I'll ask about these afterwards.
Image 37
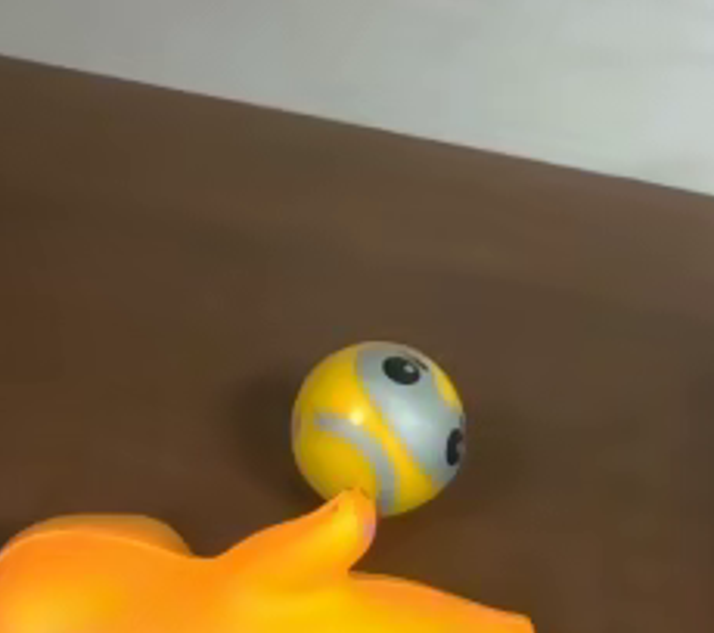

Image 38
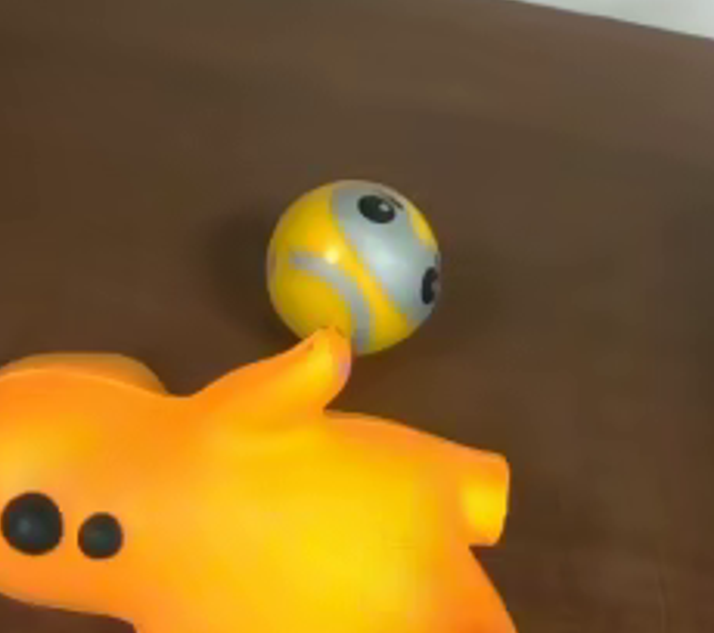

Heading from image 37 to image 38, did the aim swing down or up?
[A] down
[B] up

[A]

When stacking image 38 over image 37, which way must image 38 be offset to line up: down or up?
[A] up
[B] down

[B]

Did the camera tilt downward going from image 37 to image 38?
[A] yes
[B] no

[A]

